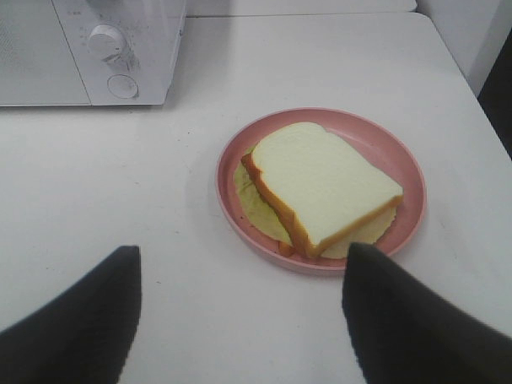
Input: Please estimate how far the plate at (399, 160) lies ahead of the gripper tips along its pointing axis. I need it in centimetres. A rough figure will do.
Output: 32 centimetres.
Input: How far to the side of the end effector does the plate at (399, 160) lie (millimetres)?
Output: Just about 174 millimetres to the right.
